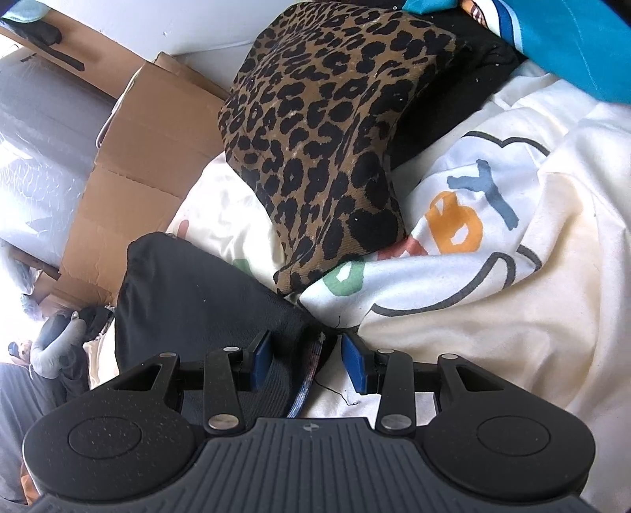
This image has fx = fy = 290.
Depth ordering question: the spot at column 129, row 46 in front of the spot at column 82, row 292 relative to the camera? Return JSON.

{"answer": true}

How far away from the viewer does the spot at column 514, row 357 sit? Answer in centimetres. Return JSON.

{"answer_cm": 9.4}

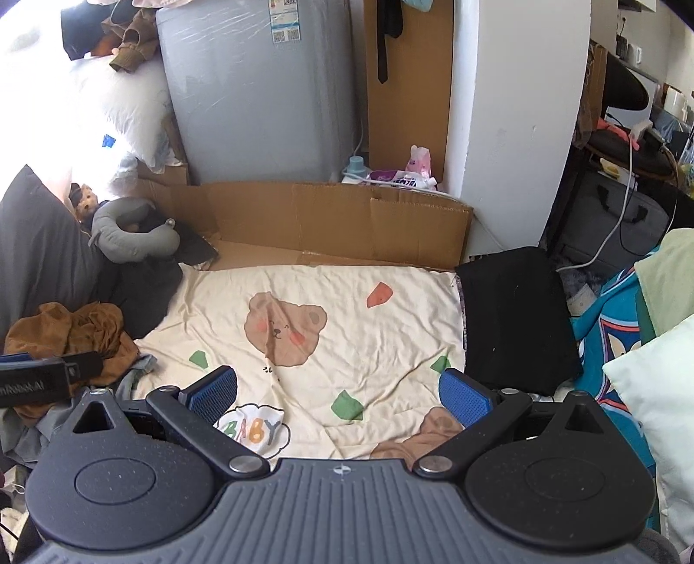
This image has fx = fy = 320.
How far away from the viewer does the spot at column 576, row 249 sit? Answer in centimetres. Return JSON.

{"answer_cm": 84.5}

